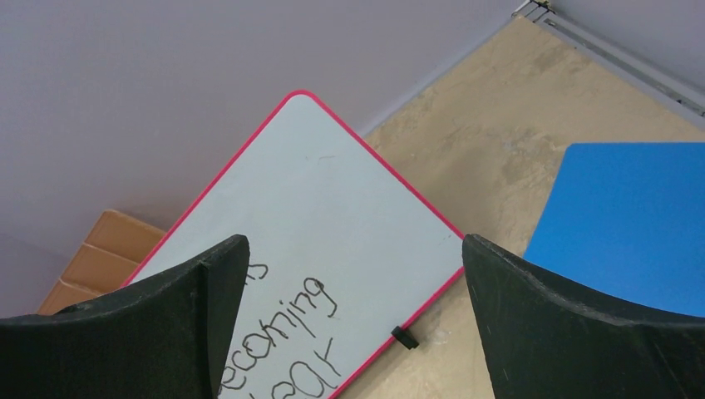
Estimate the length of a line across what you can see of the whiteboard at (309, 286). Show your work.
Actual span ≈ 29.5 cm
Edges: (206, 189), (379, 352)
Span in pixels = √((379 - 206)² + (352 - 189)²) = 238 px
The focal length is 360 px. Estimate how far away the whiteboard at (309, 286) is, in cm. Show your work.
Distance from the camera = focal length × actual span / span in pixels = 360 × 29.5 / 238 = 44.6 cm
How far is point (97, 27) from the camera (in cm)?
57.0
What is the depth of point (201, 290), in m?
0.103
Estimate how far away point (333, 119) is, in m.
0.427
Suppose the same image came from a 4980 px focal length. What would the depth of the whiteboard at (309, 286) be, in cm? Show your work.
Distance from the camera = focal length × actual span / span in pixels = 4980 × 29.5 / 238 = 617.3 cm
